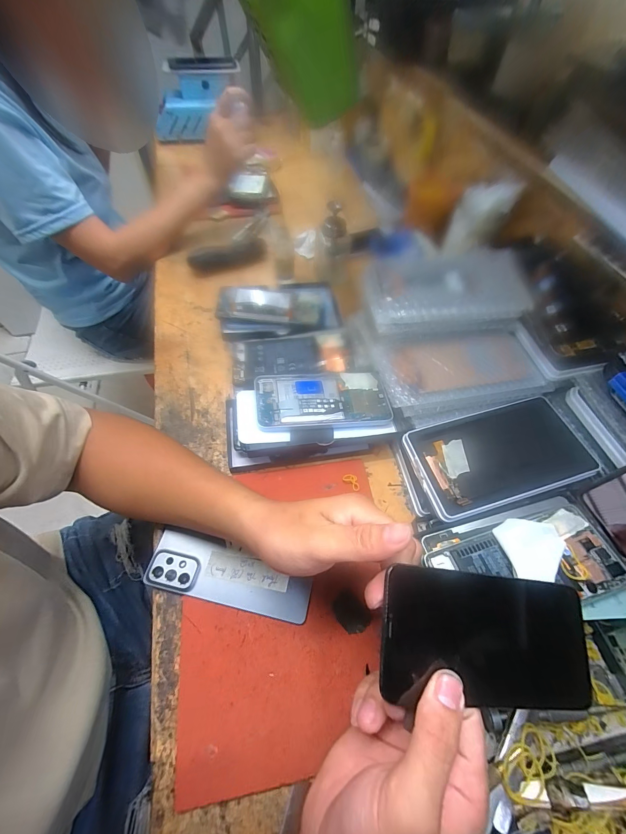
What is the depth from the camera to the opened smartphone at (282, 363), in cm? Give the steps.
Edges: (232, 367), (348, 349)
Physical span across the view ≈ 15.7 cm
Span in pixels = √((348 - 232)² + (367 - 349)²) = 117 px
Focal length ≈ 320 px
Depth = focal length · physical span / span in pixels = 320 · 15.7 / 117 = 42.9 cm
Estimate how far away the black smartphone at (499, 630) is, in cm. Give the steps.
Edges: (380, 639), (585, 638)
Physical span across the view ≈ 13.2 cm
Span in pixels = √((585 - 380)² + (639 - 638)²) = 205 px
Depth = focal length · physical span / span in pixels = 320 · 13.2 / 205 = 20.6 cm
